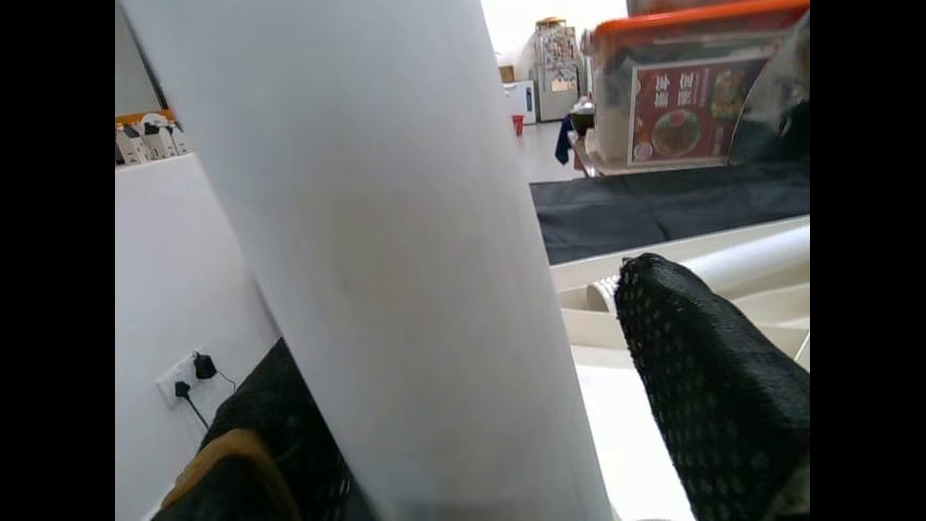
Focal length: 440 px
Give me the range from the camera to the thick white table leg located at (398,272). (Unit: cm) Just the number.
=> 5.5
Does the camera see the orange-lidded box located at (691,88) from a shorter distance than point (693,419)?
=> no
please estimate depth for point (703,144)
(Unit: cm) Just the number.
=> 81.9
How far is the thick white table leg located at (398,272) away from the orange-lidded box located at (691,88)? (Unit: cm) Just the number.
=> 89.7
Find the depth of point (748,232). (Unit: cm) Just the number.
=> 39.4
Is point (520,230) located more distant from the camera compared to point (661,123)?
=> no
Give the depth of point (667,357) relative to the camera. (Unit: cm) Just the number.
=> 7.3
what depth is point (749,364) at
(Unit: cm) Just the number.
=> 6.0
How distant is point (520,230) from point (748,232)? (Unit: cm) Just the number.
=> 41.4
